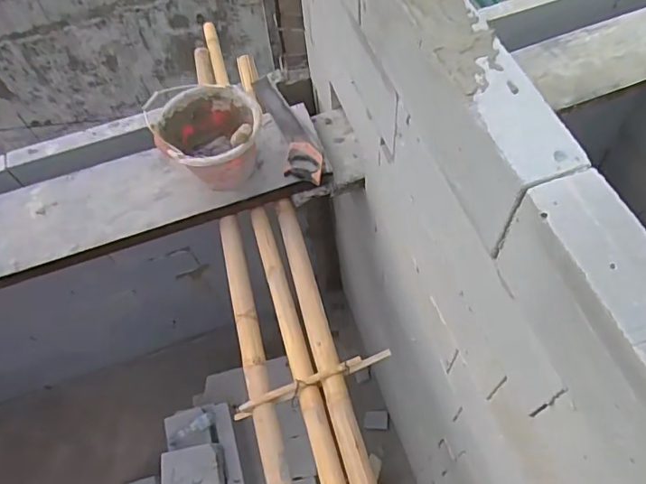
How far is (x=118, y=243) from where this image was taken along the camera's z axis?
1.576 m

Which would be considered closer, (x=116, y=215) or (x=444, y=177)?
(x=444, y=177)

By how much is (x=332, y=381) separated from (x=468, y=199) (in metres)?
0.668

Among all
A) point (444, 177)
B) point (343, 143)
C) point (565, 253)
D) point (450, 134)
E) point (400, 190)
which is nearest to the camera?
point (565, 253)

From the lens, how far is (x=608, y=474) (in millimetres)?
696

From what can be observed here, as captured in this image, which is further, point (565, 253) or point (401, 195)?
point (401, 195)

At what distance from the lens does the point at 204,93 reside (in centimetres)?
153.6

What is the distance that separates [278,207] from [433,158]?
808 mm

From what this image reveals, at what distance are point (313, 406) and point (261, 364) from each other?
0.172 metres

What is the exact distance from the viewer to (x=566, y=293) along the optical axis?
63.4 centimetres

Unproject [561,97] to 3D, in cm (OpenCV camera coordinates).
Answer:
(84.1, -50.8, 182.5)

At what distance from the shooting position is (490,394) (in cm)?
106.2

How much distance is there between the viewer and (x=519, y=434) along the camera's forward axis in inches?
38.15

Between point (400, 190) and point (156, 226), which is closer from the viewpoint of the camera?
point (400, 190)

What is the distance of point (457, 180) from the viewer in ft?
2.821

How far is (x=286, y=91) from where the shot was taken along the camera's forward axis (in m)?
2.001

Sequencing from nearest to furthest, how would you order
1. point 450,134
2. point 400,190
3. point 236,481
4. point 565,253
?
point 565,253 → point 450,134 → point 400,190 → point 236,481

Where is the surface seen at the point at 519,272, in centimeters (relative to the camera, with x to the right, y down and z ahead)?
(28.4, 4.4, 74.5)

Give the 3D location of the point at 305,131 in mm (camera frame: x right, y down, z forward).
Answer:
(-55, -354, 1652)

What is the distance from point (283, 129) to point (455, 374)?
91.8 cm

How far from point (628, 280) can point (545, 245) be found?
10.1cm

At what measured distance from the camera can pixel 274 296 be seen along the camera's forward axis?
146.3 centimetres

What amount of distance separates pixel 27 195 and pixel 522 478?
1.555 meters
